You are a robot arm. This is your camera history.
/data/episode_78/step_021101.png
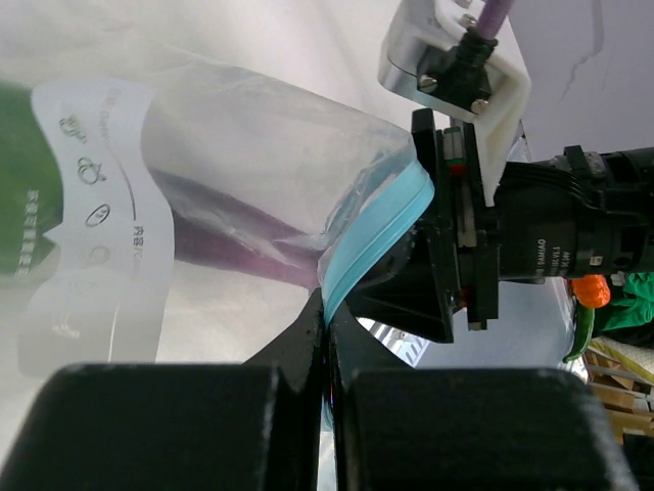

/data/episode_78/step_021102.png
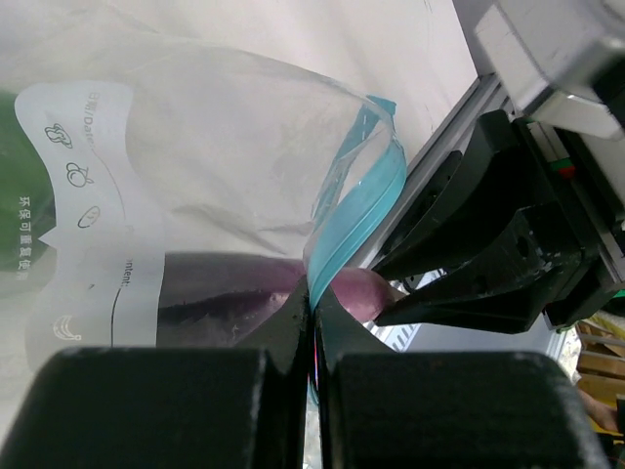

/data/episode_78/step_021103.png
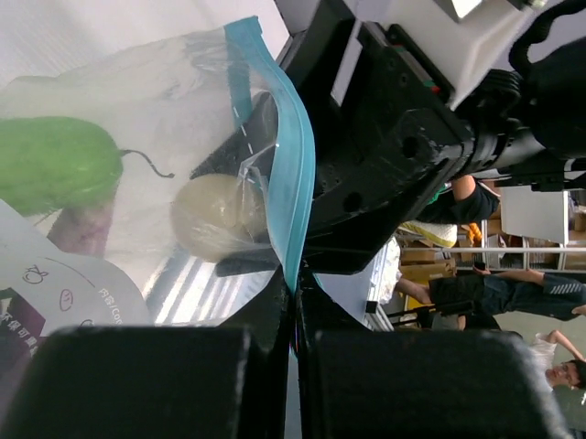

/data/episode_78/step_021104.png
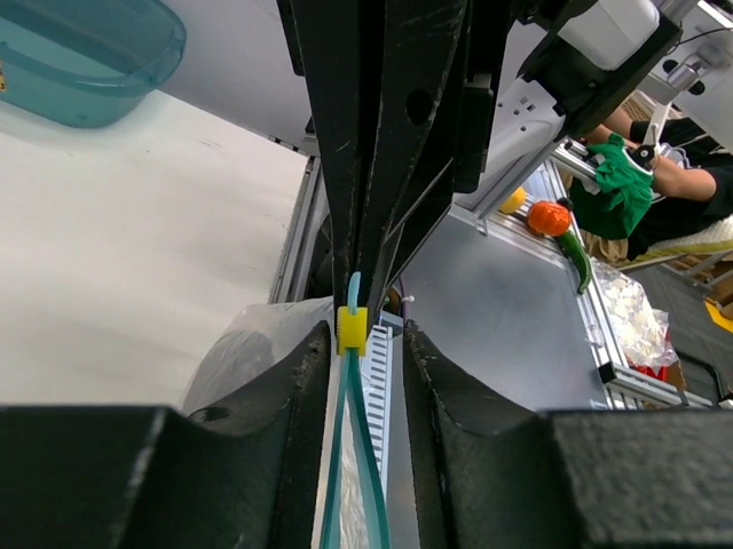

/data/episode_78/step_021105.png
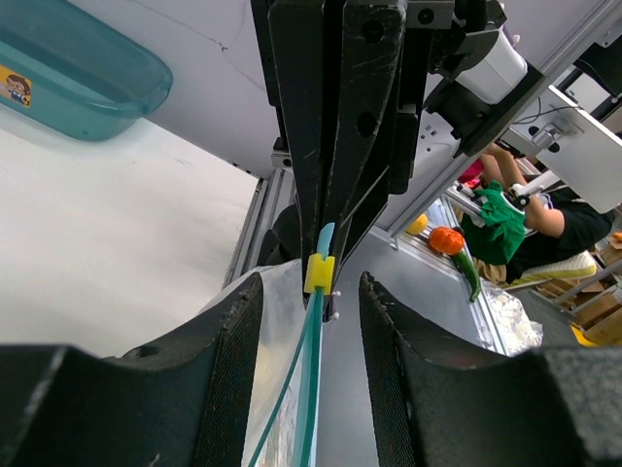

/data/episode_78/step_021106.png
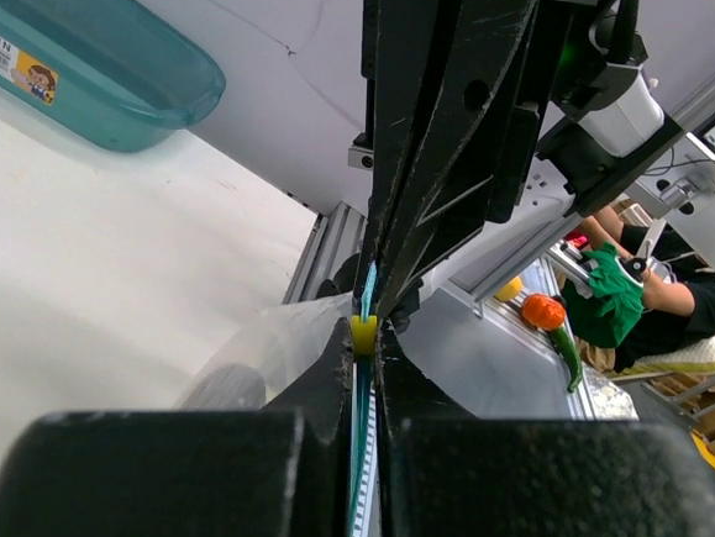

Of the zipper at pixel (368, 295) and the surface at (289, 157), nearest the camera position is the zipper at pixel (368, 295).
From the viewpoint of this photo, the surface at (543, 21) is 17.5 cm away.
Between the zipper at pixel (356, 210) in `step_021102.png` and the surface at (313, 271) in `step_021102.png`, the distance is 2.4 cm.
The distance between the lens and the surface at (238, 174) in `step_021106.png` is 70.2 cm.
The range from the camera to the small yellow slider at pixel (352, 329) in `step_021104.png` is 13.3 cm.
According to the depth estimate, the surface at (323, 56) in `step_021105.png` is 13.9 cm from the camera.
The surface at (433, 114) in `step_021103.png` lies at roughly 14.0 cm from the camera.
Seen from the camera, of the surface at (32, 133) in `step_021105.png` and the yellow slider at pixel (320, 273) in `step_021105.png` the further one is the surface at (32, 133) in `step_021105.png`.
